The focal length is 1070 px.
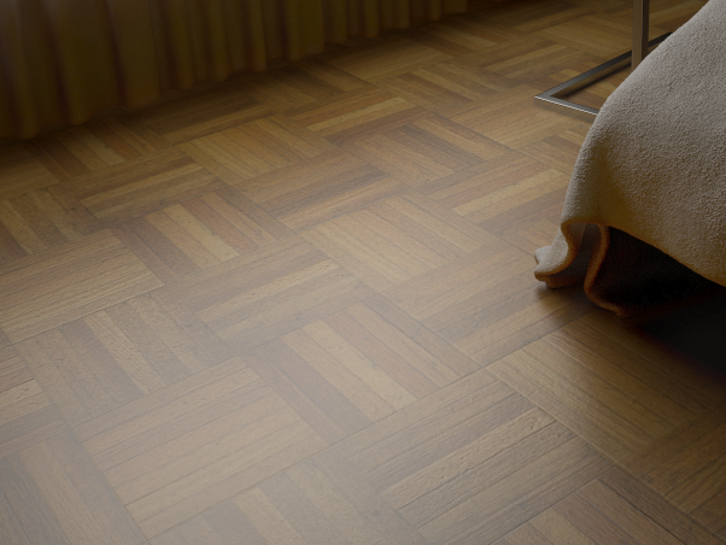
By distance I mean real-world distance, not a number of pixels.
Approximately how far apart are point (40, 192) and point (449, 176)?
827 millimetres

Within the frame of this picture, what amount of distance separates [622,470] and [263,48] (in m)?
1.53

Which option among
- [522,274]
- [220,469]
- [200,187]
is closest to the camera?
[220,469]

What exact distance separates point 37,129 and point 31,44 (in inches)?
7.4

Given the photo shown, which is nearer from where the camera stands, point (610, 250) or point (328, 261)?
point (610, 250)

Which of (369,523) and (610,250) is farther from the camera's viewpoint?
(610,250)

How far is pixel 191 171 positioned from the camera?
2.20 meters

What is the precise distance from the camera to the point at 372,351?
161 cm

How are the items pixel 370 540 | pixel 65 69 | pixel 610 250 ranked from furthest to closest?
pixel 65 69
pixel 610 250
pixel 370 540

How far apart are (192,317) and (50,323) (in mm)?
230

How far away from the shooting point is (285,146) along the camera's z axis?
2.27 m

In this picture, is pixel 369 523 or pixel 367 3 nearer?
pixel 369 523

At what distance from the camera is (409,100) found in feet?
8.01

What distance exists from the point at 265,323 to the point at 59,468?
39 cm

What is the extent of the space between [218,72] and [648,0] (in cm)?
103

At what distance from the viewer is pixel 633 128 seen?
4.70 ft

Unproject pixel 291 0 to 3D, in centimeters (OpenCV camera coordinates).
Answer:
(-18, -66, 254)

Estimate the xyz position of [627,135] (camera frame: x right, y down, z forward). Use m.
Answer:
(0.36, -0.19, 1.44)

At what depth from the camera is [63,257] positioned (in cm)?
193

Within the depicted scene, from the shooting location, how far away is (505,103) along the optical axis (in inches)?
93.9

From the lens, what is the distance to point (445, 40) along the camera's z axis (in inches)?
110

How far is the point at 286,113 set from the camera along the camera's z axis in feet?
7.96

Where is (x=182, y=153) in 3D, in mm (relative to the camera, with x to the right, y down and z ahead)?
(-387, -254, 2278)
